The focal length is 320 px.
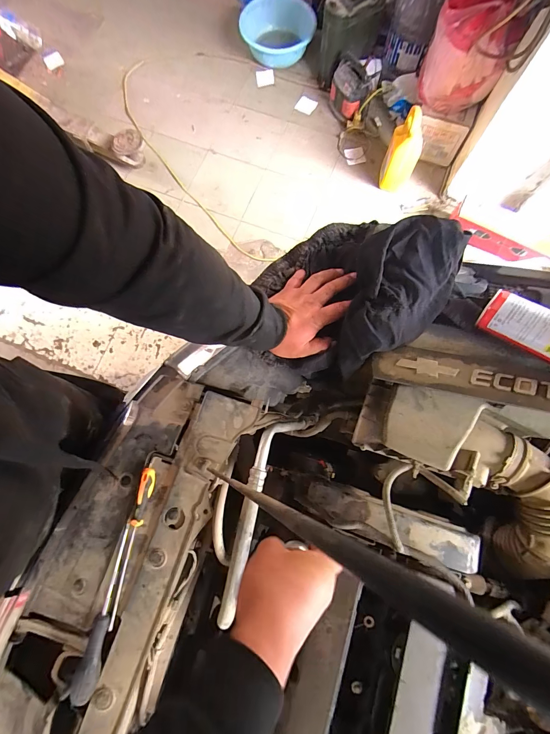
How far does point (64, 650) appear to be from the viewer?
0.479 meters

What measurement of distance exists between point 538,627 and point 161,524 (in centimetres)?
57.1

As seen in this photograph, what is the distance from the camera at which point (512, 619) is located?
45.3 cm

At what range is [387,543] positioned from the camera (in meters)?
0.474

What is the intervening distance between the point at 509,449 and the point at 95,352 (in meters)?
1.414

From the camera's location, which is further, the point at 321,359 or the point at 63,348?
the point at 63,348

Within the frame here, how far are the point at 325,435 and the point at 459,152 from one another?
139.8 cm

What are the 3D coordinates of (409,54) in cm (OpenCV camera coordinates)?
(58.9, -136.5, 141.6)

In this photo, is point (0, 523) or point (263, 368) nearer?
point (0, 523)

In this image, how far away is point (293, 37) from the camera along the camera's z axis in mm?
1557

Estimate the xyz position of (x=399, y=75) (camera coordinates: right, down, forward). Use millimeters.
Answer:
(590, -1379, 1534)

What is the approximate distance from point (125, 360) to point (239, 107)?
4.353 feet

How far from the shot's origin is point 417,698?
0.432 metres

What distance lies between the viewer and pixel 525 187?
1303mm

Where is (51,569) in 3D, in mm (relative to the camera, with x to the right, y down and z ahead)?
(-340, 308, 495)

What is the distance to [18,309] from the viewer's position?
4.461ft

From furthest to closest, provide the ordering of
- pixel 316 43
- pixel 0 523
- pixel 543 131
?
pixel 316 43 → pixel 543 131 → pixel 0 523

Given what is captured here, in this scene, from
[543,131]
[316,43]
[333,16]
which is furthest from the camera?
[316,43]

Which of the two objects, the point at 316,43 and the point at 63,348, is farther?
the point at 316,43

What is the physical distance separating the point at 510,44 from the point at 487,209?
0.532 metres

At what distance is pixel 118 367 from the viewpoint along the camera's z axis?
52.33 inches

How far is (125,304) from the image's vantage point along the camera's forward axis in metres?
0.308

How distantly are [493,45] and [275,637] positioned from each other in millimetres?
1736
